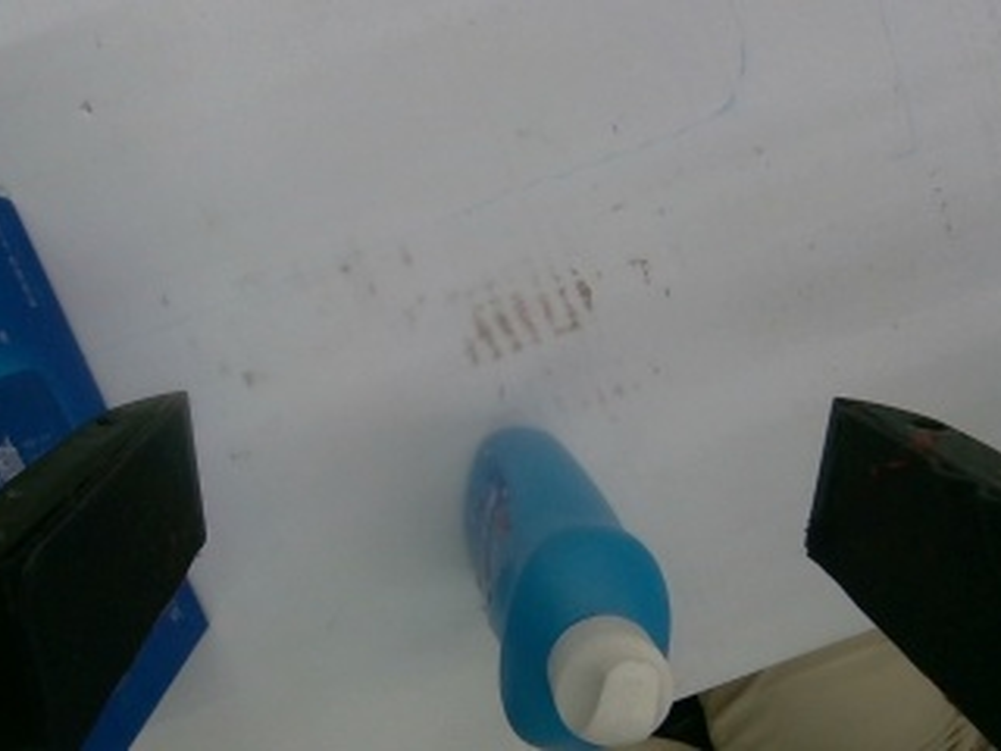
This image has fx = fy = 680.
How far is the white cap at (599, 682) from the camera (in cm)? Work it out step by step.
Actual size ≈ 3.1 cm
Edges: (552, 682), (670, 682)
Apparent size = 670 - 552 = 118 px
Depth = focal length · actual size / apparent size = 680 · 3.1 / 118 = 17.9 cm
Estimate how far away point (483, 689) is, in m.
0.383
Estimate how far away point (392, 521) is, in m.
0.366
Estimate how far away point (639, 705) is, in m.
0.174
